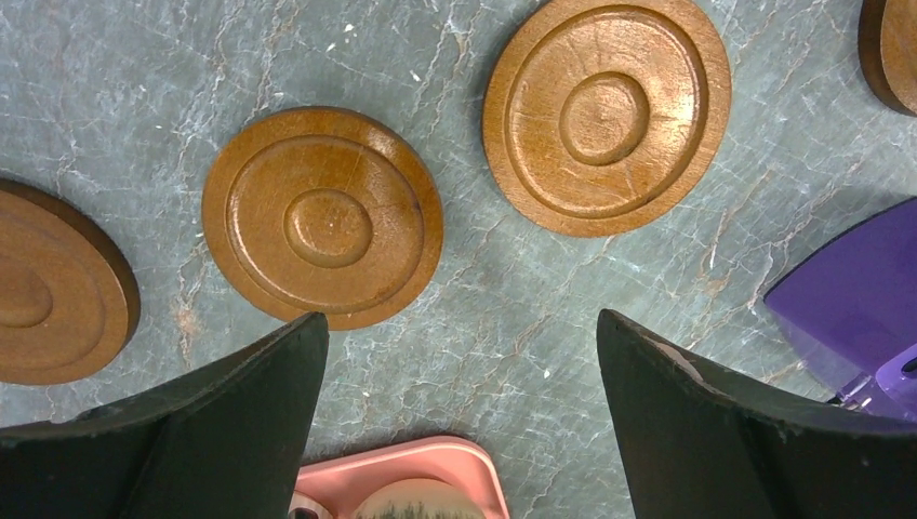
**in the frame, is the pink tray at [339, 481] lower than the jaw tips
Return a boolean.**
True

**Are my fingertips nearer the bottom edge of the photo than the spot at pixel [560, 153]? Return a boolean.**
True

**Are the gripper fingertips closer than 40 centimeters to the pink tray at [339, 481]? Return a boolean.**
True

